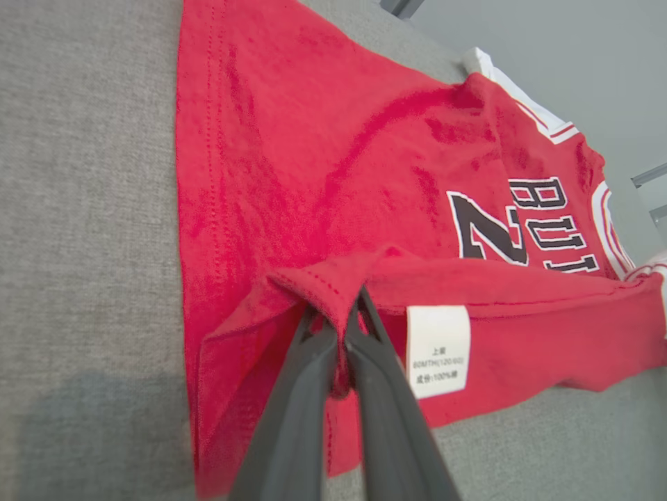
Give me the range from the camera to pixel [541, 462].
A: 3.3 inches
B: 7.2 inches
B
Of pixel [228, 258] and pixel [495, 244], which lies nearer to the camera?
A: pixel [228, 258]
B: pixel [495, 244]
A
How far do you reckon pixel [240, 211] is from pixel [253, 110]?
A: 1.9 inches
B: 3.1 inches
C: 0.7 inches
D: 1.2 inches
A
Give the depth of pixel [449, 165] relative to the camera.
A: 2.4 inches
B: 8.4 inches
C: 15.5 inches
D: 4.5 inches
B
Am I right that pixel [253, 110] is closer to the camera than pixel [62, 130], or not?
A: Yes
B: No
B
